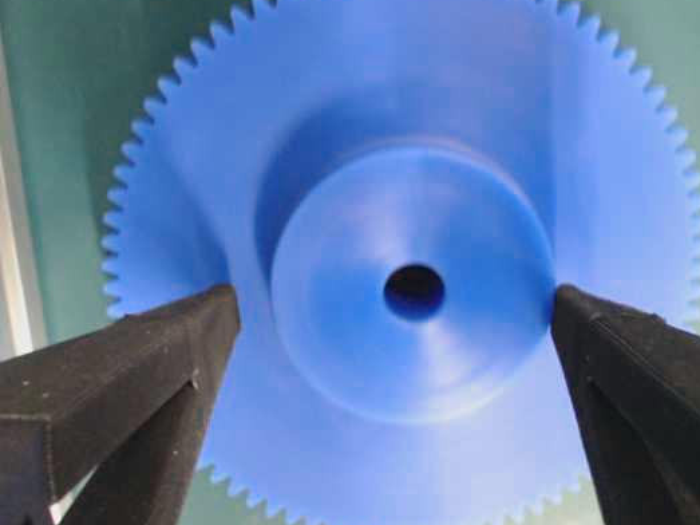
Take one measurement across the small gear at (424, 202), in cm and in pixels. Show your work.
Actual span ≈ 12.3 cm
Edge pixels: (229, 477), (567, 4)
Span in the image = √((567 - 229)² + (477 - 4)²) = 581 px
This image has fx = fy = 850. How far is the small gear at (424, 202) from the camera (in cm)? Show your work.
Distance from the camera = focal length × actual span / span in the image = 850 × 12.3 / 581 = 18.0 cm
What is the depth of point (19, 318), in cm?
18.0
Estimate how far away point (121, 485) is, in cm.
13.0
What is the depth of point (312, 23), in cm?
16.2
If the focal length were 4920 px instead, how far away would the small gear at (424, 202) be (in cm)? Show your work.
Distance from the camera = focal length × actual span / span in the image = 4920 × 12.3 / 581 = 104.2 cm
